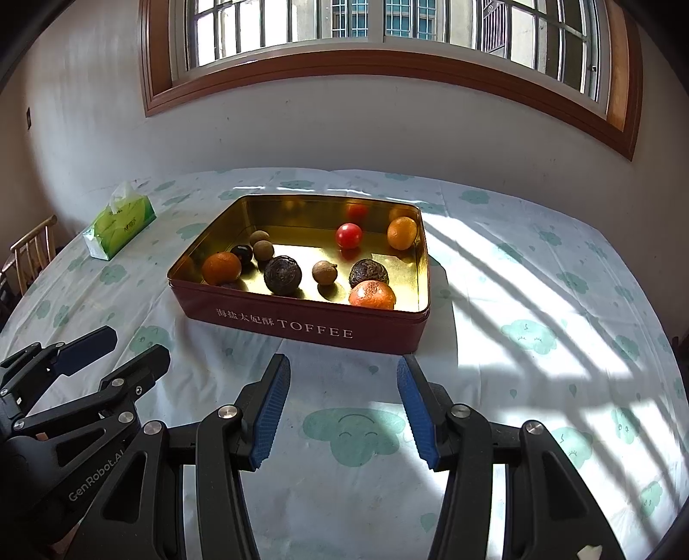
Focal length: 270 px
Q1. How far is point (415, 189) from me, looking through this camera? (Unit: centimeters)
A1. It's roughly 45.3 centimeters from the lens.

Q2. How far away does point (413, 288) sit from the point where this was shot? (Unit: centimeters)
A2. 26.7 centimeters or so.

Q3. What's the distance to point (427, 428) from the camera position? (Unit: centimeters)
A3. Somewhere near 7.2 centimeters.

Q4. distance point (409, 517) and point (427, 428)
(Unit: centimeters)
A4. Roughly 11.1 centimeters.

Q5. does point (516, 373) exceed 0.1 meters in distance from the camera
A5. yes

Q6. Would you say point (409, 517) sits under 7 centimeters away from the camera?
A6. no

